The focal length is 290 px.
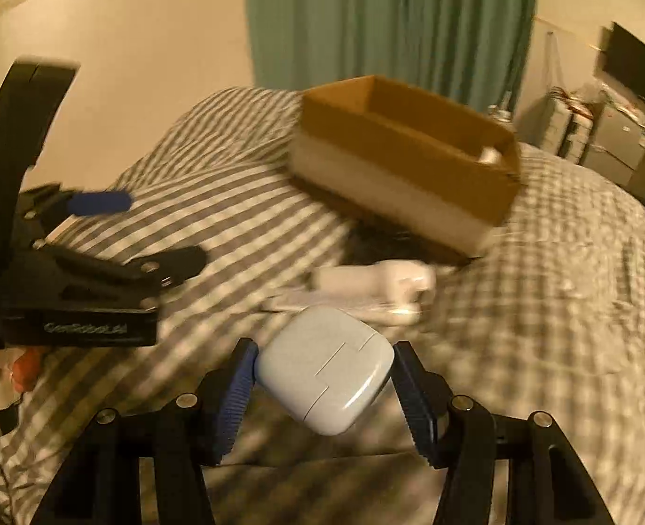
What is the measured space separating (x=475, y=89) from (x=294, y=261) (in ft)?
7.202

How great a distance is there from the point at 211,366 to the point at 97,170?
61.4 cm

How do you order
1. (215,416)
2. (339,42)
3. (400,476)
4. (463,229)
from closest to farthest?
(215,416)
(400,476)
(463,229)
(339,42)

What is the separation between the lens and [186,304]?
176 mm

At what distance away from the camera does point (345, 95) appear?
0.300 meters

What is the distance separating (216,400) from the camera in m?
0.073

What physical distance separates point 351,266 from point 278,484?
198 millimetres

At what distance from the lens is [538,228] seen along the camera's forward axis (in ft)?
0.778

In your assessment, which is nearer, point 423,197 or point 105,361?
point 105,361

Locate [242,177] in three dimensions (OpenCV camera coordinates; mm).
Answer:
(-78, -83, 266)

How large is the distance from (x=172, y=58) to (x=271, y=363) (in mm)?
776

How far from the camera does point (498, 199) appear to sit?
192mm

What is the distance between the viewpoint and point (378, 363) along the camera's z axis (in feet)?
0.328

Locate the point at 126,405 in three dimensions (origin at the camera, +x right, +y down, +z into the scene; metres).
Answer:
(-0.104, 0.075, 0.114)

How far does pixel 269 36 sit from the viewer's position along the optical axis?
2.601 feet

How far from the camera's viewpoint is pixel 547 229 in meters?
0.236

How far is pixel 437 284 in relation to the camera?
0.244 meters

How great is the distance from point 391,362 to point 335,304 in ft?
0.346

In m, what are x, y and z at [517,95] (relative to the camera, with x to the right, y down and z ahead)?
(1.360, -1.182, 1.437)

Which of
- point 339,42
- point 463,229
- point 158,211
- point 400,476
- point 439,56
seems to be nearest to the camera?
point 400,476

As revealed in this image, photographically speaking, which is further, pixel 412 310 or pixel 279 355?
pixel 412 310

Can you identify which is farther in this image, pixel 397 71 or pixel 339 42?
pixel 397 71

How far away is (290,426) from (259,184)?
8.58 inches
